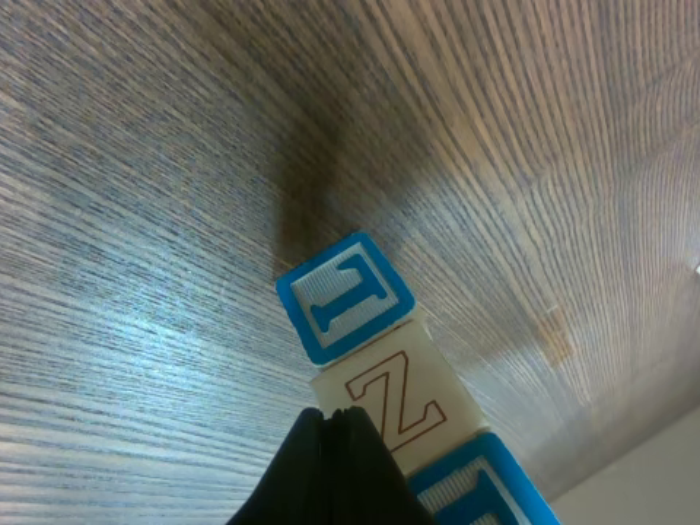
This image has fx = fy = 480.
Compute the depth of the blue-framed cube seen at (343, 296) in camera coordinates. roughly 11.9 centimeters
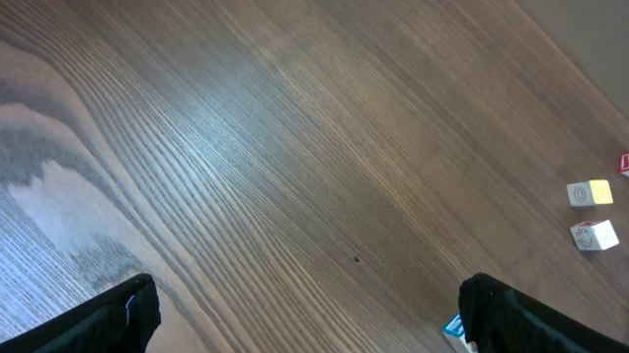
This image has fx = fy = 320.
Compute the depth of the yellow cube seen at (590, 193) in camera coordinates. roughly 39.5 centimeters
